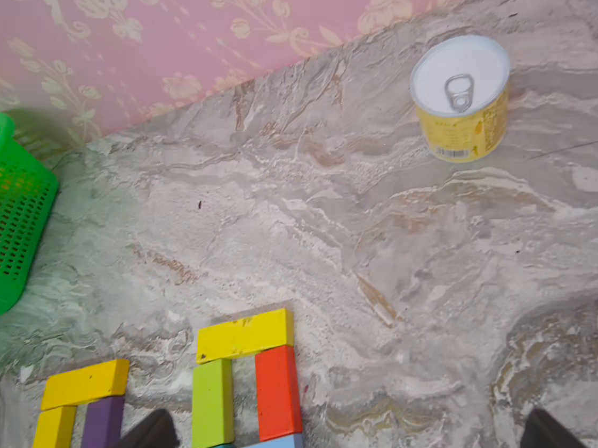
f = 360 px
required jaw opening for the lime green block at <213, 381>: 33 mm
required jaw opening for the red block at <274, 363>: 33 mm
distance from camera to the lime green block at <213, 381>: 300 mm
